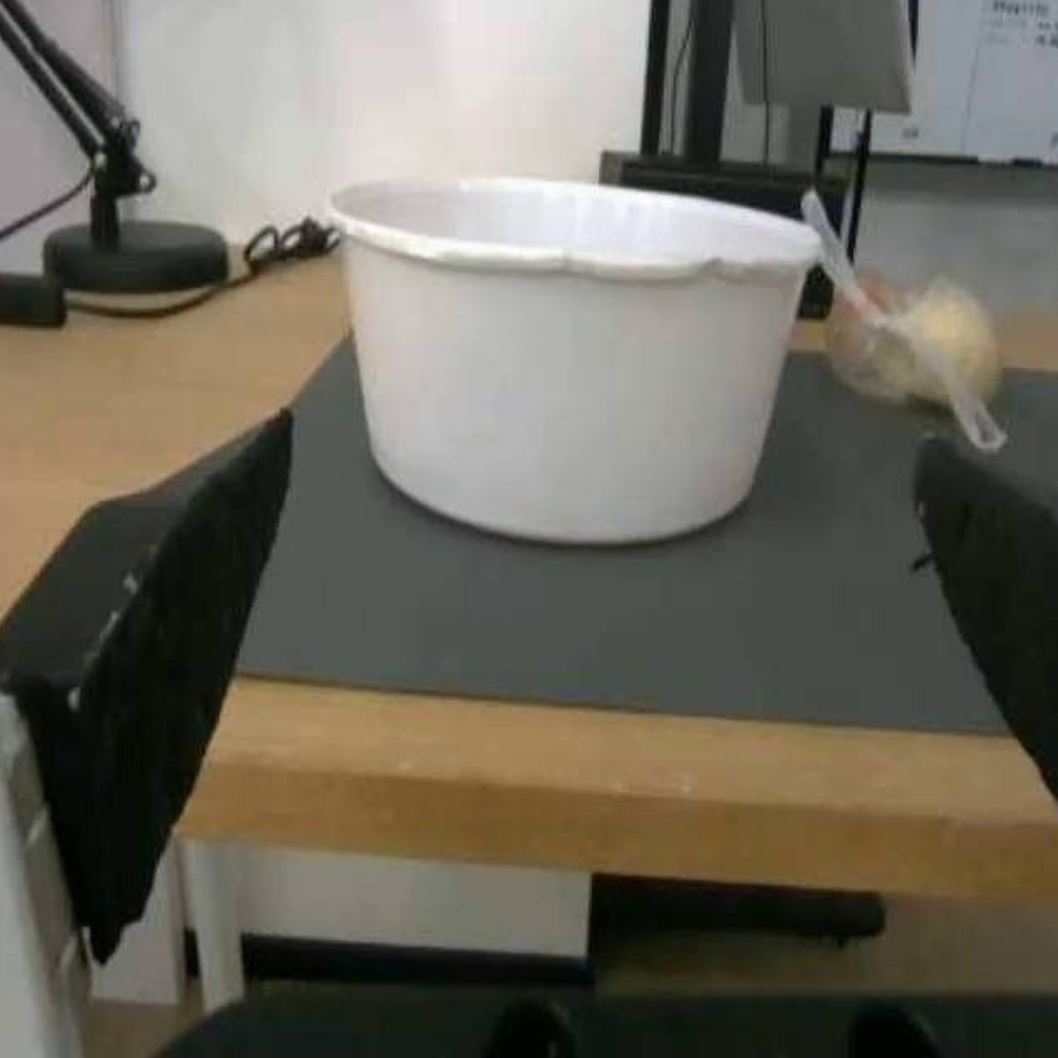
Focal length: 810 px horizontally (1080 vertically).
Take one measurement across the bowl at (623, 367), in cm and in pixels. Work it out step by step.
Actual span ≈ 18.6 cm
Edge pixels: (354, 342), (778, 382)
Apparent span = √((778 − 354)² + (382 − 342)²) = 426 px
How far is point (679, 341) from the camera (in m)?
0.314
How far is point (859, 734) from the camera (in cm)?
26.7
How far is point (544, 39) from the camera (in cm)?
80.6
